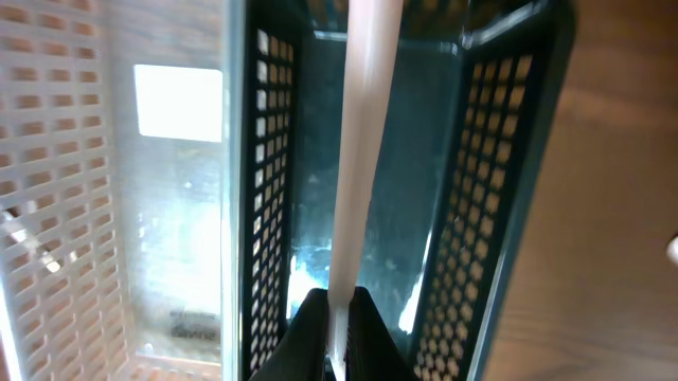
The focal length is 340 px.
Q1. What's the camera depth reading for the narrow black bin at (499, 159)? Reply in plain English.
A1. From the viewpoint of this photo, the narrow black bin at (499, 159) is 7 inches away.

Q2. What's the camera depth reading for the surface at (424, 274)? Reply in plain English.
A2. From the viewpoint of this photo, the surface at (424, 274) is 10 inches away.

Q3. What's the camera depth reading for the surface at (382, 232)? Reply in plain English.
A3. From the viewpoint of this photo, the surface at (382, 232) is 10 inches away.

